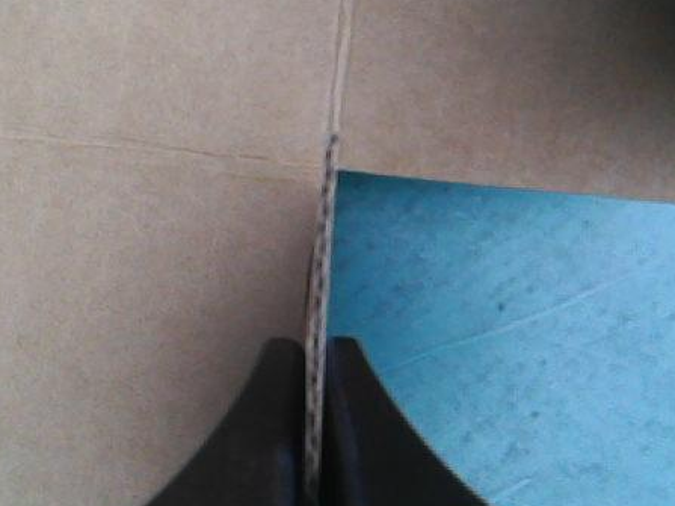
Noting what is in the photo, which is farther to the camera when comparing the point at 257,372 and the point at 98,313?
the point at 98,313

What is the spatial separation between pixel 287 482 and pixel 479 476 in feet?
0.501

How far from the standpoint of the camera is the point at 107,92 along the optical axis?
0.702ft

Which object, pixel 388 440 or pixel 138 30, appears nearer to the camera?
pixel 388 440

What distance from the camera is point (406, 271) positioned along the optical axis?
22.0 centimetres

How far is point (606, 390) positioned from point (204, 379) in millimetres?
113

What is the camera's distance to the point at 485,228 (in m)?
0.219

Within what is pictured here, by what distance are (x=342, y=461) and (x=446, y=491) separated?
13 millimetres

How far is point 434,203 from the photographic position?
0.218 m

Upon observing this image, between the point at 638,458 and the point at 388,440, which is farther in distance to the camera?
the point at 638,458

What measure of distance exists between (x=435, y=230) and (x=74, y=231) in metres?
0.105

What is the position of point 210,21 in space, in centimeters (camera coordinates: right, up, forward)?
(-3.7, 6.7, 21.1)

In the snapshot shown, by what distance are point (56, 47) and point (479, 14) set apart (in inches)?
4.83

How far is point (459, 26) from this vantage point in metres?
0.199

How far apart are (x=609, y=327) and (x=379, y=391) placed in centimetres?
13.8

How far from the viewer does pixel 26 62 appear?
0.216 m

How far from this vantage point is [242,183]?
0.210 m

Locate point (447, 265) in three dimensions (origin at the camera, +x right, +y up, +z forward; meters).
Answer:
(0.032, -0.003, 0.219)

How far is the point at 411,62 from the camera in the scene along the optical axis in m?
0.201

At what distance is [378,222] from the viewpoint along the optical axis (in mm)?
219

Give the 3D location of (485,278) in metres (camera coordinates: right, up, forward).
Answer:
(0.043, -0.007, 0.219)
